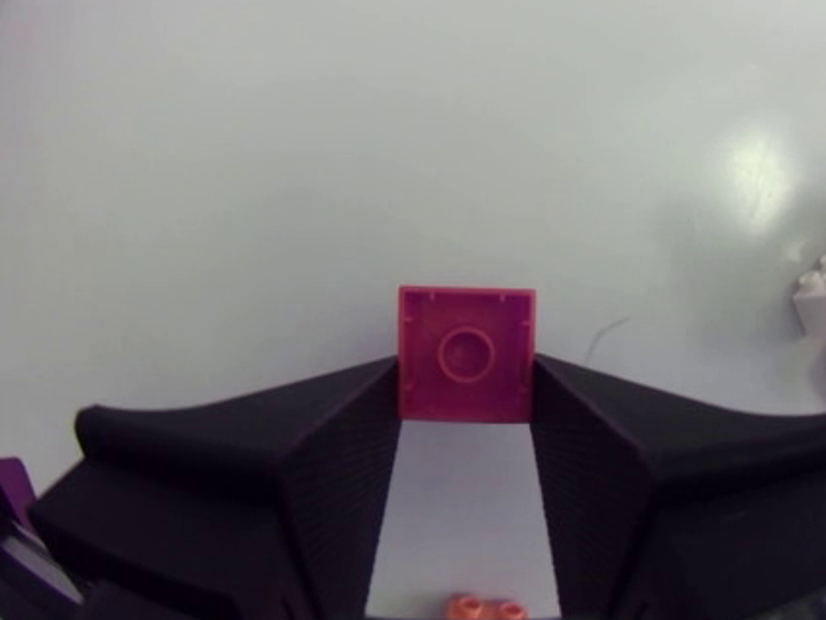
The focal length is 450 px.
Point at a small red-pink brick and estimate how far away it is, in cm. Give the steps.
Position in the image: (467, 338)
Edges: (398, 353), (532, 356)
Apparent size = √((532 − 398)² + (356 − 353)²) = 134 px
Physical size ≈ 3.0 cm
Depth = focal length × physical size / apparent size = 450 × 3.0 / 134 = 10.1 cm
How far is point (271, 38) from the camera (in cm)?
17.0
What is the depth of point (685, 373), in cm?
14.2
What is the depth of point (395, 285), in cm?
15.2
